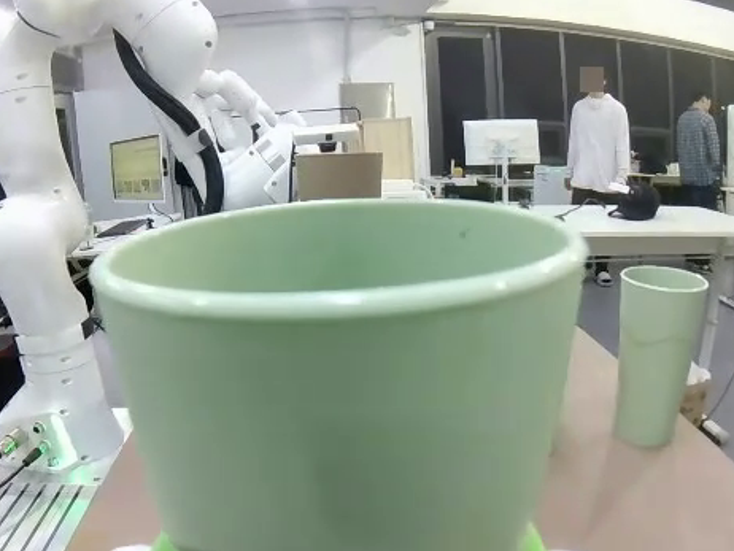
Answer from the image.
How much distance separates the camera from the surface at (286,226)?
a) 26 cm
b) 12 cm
b)
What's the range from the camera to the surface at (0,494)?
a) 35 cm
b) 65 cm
b)
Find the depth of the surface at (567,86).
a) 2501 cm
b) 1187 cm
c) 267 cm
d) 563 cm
d)
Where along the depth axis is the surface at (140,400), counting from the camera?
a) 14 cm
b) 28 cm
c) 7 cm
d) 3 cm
c)
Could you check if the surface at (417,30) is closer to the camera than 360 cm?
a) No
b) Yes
a)
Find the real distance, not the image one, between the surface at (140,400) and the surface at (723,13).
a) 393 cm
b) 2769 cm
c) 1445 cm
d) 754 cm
d)
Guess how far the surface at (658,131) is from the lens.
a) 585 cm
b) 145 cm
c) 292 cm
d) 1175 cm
a)
